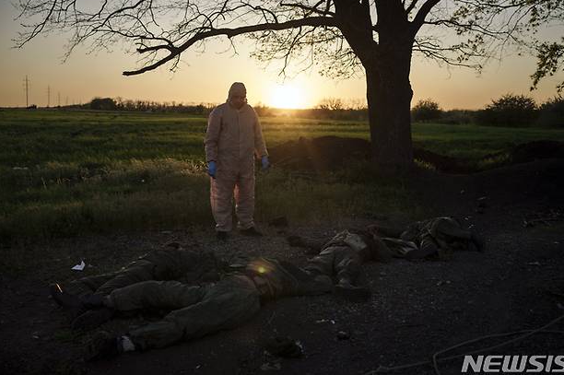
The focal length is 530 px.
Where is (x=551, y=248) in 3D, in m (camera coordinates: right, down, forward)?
(4.06, 0.92, 8.00)

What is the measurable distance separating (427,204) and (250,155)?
4.73m

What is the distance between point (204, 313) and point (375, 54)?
9.75 m

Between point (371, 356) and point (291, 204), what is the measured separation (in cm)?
580

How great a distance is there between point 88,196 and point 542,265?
8582mm

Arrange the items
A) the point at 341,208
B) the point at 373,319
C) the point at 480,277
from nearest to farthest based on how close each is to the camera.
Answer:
the point at 373,319 → the point at 480,277 → the point at 341,208

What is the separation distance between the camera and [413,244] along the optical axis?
7628 millimetres

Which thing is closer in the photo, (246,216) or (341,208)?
(246,216)

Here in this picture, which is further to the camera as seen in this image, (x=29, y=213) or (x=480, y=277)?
(x=29, y=213)

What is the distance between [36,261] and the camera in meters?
7.18

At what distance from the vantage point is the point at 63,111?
7007cm

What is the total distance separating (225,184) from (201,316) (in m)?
4.00

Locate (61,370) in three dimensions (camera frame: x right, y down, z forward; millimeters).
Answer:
(-1801, 1496, 4356)

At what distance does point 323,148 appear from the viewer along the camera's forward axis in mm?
16523

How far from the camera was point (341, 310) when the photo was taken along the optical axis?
5.55 m

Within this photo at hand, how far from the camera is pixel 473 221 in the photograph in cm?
1036

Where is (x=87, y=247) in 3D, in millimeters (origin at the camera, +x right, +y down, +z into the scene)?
(-2883, 886, 7892)

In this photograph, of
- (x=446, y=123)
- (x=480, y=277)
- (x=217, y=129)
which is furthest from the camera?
(x=446, y=123)

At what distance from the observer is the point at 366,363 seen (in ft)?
14.7

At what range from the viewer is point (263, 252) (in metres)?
7.77

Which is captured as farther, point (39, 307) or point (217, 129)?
point (217, 129)

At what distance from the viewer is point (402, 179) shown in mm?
13000

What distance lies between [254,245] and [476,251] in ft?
10.9
